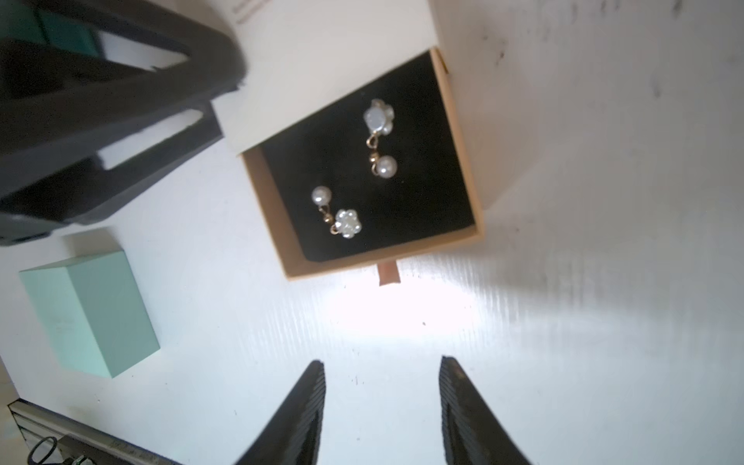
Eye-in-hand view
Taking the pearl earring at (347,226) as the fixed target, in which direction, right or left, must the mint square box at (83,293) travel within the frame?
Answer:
right
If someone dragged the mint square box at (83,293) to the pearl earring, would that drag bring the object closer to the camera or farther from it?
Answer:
closer
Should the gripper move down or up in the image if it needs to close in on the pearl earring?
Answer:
up
